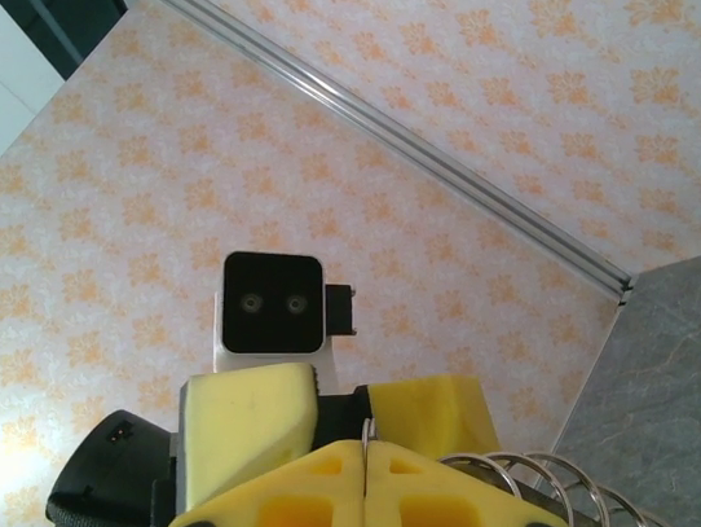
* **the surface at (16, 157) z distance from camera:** 31 inches
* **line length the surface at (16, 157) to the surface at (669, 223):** 38 inches
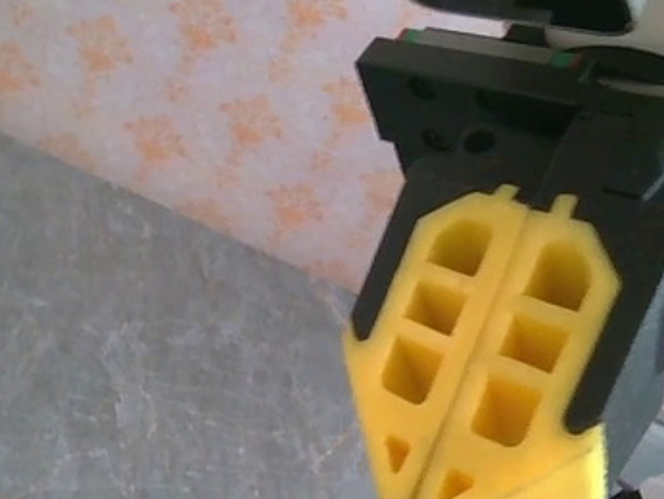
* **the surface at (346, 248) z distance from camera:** 30 inches
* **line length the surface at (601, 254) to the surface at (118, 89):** 25 inches
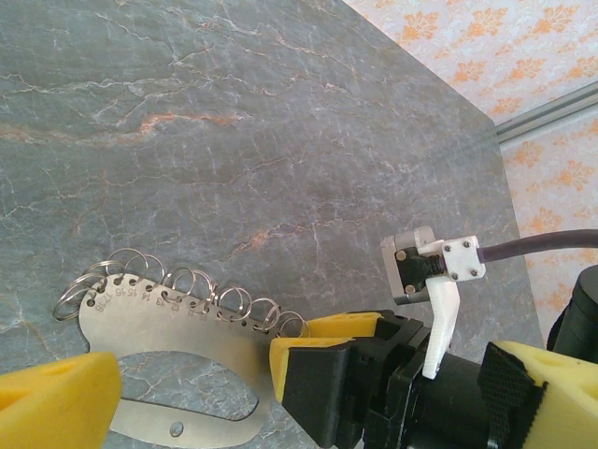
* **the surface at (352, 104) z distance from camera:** 17 inches
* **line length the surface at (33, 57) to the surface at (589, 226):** 30 inches
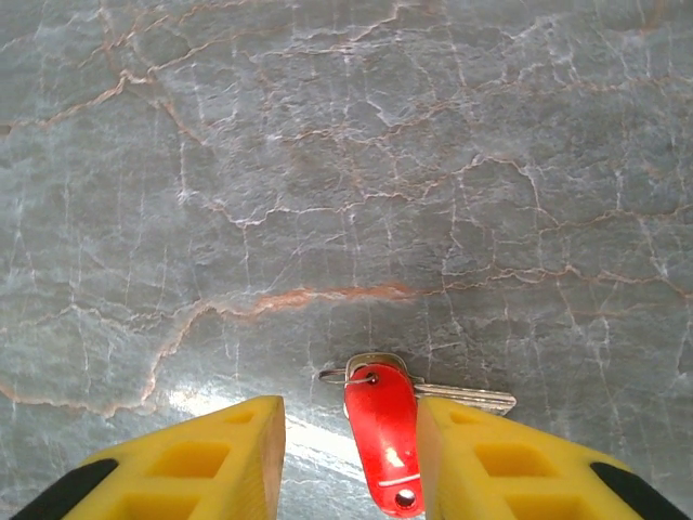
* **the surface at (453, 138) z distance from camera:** 5 inches
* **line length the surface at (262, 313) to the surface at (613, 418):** 4 inches
